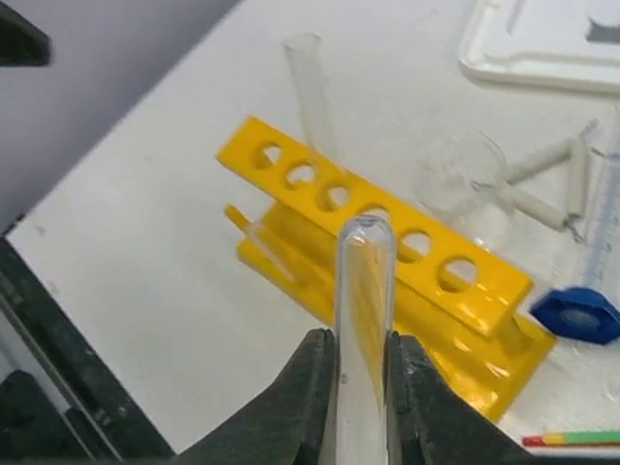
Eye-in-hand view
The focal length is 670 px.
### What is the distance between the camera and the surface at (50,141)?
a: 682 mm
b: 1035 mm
a: 682 mm

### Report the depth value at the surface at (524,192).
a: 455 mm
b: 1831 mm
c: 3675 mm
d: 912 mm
a: 455 mm

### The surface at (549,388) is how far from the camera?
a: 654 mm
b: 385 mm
b: 385 mm

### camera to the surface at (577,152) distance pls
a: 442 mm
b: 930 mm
a: 442 mm

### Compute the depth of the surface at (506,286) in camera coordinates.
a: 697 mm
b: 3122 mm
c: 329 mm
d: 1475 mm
c: 329 mm

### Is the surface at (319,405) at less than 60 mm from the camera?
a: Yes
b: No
b: No

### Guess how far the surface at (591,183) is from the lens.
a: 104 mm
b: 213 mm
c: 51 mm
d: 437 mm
d: 437 mm

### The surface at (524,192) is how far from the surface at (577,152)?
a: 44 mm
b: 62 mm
a: 44 mm

